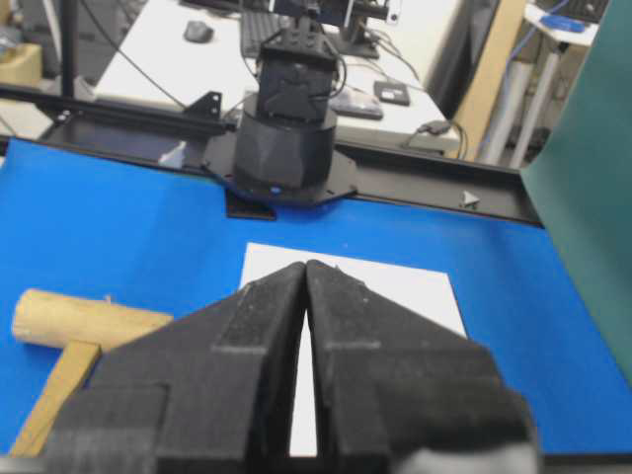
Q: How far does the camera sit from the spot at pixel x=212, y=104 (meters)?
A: I'd estimate 0.853 m.
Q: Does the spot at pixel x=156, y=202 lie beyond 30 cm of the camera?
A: yep
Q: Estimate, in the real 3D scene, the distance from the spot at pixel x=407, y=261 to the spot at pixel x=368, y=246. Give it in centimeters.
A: 4.1 cm or so.
